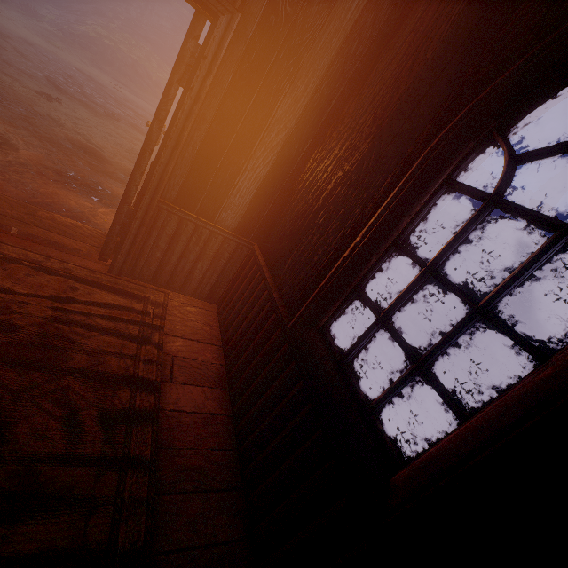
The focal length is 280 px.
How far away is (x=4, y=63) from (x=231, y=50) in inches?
470

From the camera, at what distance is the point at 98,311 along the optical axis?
88.0 inches

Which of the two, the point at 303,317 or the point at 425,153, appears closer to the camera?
the point at 425,153

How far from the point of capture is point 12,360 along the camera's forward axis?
1.62 m

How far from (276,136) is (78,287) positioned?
2.08 meters

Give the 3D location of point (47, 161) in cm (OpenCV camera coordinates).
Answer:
(-466, -240, 559)

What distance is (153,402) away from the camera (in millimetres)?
1908

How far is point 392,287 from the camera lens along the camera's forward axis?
38.0 feet

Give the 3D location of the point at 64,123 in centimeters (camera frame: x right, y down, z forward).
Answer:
(-596, -435, 770)

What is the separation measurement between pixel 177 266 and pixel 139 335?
841 millimetres

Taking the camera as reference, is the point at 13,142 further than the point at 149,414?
Yes

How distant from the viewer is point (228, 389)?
7.84ft

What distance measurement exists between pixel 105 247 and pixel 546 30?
10.8ft

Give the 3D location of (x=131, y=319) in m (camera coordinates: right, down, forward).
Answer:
(-1.26, 0.30, 2.36)

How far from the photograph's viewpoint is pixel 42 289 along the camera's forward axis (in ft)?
6.89

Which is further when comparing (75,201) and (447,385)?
(447,385)

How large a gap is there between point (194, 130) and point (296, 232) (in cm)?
115

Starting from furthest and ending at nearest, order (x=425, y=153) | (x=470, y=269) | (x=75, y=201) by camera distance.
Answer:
(x=470, y=269), (x=75, y=201), (x=425, y=153)

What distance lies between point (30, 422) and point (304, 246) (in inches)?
76.2

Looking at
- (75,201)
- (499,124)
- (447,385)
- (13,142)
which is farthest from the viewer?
(447,385)

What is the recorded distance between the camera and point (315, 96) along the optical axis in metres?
2.37

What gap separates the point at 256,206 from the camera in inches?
109

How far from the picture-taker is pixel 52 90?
9453 mm
